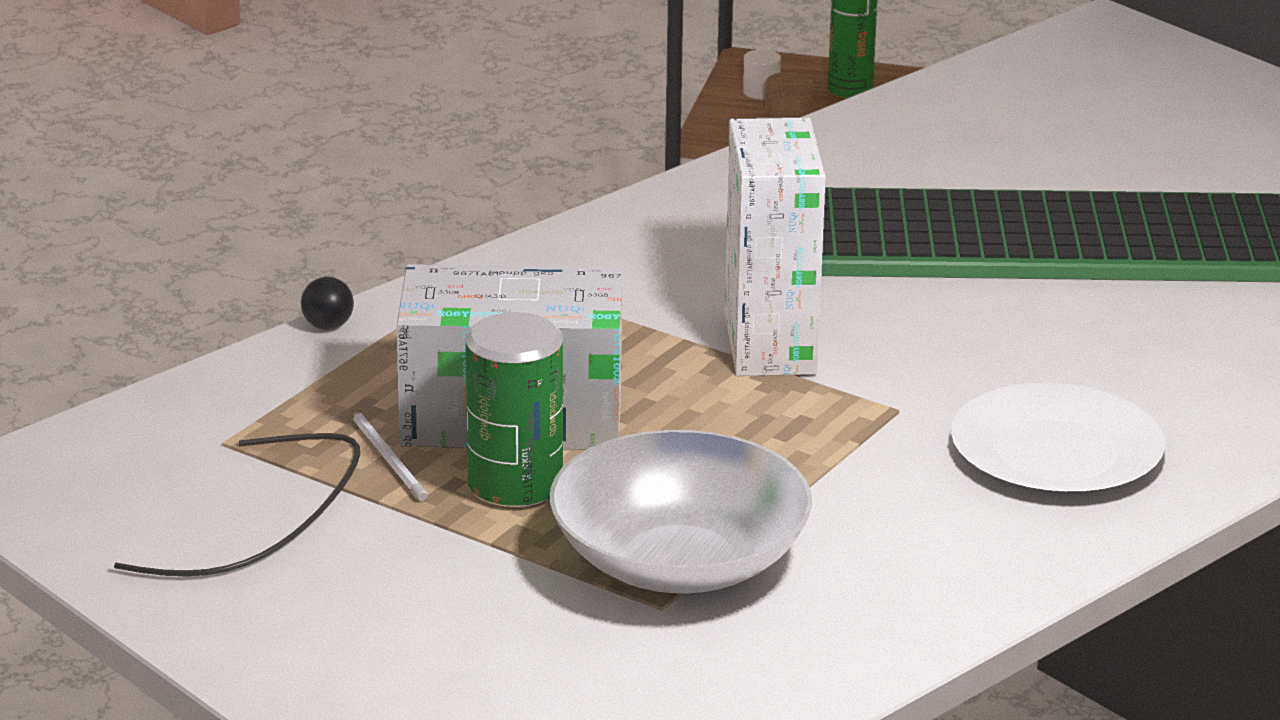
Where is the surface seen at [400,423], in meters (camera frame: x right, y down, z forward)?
(-0.168, 0.045, 2.439)

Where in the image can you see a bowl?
[680, 508]

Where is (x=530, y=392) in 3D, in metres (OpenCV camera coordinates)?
(-0.074, 0.022, 2.331)

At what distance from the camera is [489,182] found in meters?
4.491

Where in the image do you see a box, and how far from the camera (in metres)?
[774,246], 2.491 metres

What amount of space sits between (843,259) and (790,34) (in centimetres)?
226.3

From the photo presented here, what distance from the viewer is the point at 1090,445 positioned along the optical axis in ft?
8.068

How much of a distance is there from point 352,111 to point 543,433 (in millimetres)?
2374

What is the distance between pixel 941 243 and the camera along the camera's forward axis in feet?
8.861

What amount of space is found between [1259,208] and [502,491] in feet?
2.410

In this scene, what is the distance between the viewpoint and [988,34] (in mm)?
4918

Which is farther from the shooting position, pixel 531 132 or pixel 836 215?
pixel 531 132

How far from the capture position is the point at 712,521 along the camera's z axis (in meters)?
2.358

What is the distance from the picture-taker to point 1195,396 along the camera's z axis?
2.530 meters

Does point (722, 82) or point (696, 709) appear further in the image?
point (722, 82)

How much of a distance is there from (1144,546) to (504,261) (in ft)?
1.978

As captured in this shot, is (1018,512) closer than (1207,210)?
Yes

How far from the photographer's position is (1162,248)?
2.696 metres

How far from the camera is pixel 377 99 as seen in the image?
4.706 metres
